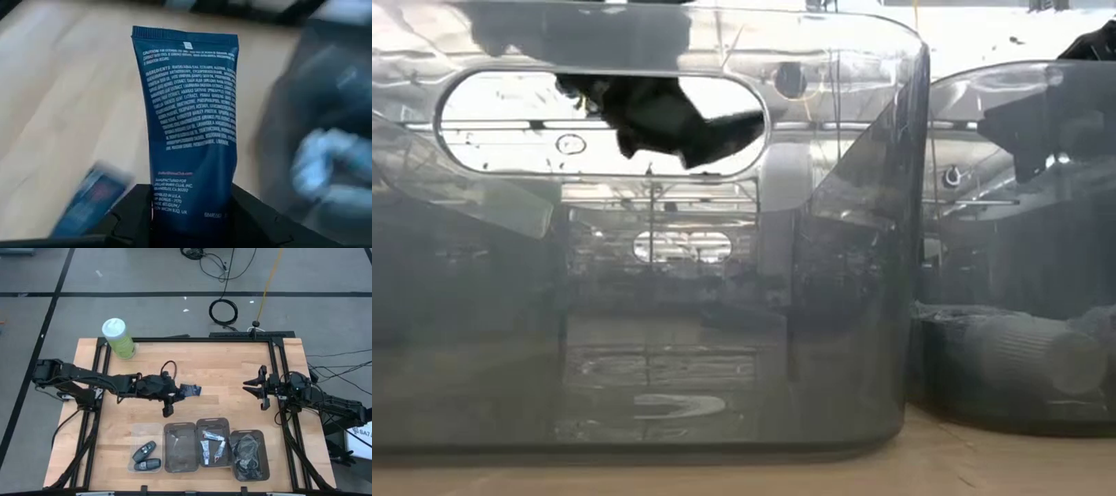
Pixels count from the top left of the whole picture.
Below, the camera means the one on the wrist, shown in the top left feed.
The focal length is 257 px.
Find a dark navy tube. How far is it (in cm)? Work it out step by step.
Position in the image: (187, 136)
Opposite edges: (149, 155), (236, 155)
Apparent span = 236 − 149 = 87 px
Real span ≈ 3.0 cm
Depth = focal length × real span ÷ apparent span = 257 × 3.0 ÷ 87 = 8.9 cm
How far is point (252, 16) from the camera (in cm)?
47.7
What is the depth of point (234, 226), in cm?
8.3
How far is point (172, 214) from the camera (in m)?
0.083
